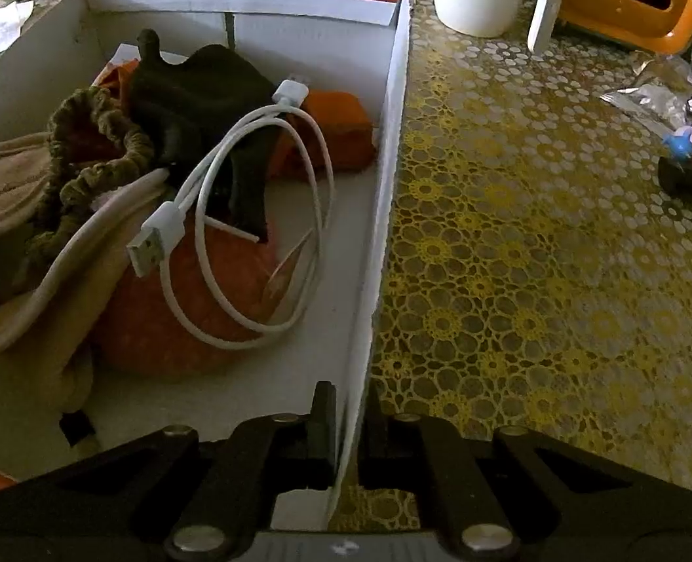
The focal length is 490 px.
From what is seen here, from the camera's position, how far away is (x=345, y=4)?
23.6 cm

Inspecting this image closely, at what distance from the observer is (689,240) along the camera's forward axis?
0.945 ft

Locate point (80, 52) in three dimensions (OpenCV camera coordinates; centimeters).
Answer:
(-15.7, -13.5, 23.6)

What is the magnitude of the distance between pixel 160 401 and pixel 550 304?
0.670 feet

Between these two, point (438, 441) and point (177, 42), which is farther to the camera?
point (177, 42)

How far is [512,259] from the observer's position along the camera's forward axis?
269 millimetres

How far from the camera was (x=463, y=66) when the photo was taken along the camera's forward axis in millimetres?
376

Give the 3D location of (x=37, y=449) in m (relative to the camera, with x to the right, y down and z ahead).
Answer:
(-0.132, 0.072, 0.170)

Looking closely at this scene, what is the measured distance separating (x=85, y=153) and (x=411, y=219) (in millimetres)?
179

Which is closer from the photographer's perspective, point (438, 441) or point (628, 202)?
point (438, 441)

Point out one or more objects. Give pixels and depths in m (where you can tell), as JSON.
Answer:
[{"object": "dark glove", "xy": [198, 102], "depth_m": 0.186}, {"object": "coiled white cable", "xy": [244, 207]}, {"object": "brown scrunchie", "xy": [100, 148]}]

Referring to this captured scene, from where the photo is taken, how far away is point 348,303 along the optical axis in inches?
8.72

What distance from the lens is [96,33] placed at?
244 millimetres

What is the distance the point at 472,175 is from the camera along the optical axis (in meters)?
0.304

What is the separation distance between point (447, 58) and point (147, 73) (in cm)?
27.8

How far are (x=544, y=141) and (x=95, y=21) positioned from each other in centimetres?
31.6

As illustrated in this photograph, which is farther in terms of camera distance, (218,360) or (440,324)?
(440,324)

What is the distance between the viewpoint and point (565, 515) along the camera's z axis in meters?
0.056
